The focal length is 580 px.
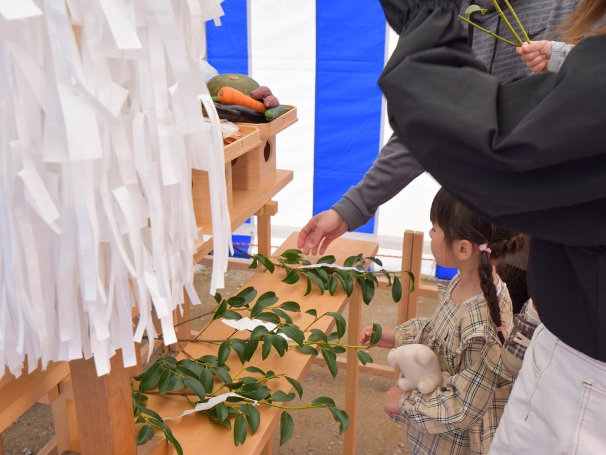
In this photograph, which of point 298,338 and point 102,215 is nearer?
point 102,215

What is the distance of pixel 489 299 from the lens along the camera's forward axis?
1.20 metres

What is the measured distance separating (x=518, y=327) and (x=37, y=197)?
3.18 ft

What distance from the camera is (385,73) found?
0.66 m

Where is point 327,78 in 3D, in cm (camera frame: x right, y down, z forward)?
(11, -63, 249)

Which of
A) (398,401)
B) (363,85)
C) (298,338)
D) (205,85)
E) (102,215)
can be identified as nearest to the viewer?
(102,215)

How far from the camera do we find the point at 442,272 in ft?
9.59

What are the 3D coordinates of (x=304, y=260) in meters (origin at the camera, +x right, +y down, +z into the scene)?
(0.00, 0.08, 1.36)

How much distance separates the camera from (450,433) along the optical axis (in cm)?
133

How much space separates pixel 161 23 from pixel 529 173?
1.25 feet

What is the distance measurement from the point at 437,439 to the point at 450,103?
985 millimetres

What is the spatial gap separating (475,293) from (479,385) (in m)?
0.20

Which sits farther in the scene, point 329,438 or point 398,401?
point 329,438

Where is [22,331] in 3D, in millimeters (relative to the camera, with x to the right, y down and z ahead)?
(-225, 83, 467)

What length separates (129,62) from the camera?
0.48m

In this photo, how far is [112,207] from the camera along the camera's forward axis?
18.8 inches

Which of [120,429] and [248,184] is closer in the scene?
[120,429]

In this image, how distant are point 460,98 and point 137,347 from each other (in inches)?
28.6

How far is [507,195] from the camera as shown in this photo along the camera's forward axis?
60cm

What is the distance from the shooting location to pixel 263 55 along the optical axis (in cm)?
254

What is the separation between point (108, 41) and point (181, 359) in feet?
2.19

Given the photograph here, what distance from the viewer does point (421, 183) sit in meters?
2.59

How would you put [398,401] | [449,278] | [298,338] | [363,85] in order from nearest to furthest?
[298,338] → [398,401] → [363,85] → [449,278]
